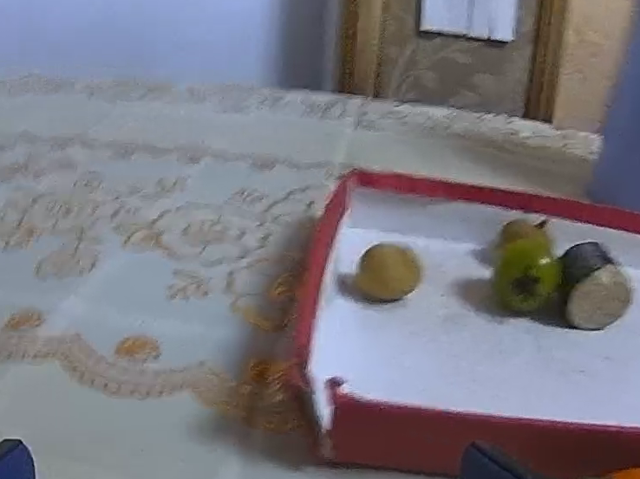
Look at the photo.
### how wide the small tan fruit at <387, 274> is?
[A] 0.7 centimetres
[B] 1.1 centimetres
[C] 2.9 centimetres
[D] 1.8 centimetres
C

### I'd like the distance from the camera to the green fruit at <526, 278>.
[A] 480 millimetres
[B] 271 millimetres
B

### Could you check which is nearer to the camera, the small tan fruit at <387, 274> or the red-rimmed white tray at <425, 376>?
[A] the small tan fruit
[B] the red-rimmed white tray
B

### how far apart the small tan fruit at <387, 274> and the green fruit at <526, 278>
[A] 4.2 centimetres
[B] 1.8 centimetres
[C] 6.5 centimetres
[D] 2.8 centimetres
C

